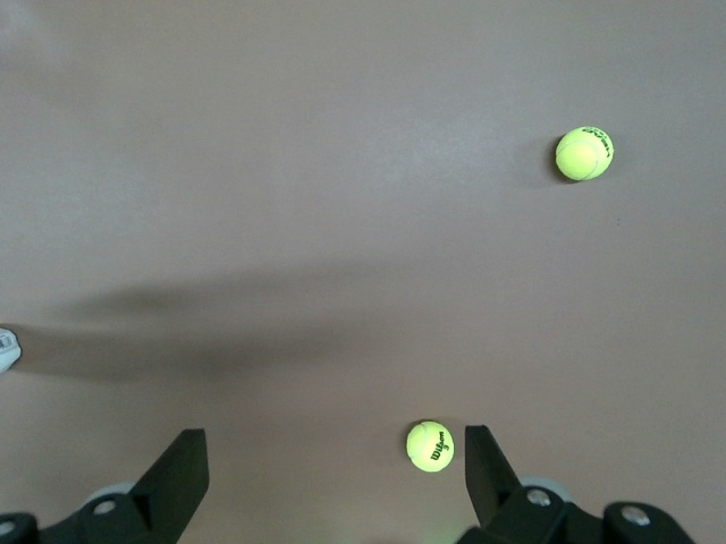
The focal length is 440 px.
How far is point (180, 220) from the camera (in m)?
0.624
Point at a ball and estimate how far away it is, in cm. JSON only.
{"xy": [583, 155], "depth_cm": 53.6}
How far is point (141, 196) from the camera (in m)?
0.620
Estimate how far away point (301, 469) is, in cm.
68.8
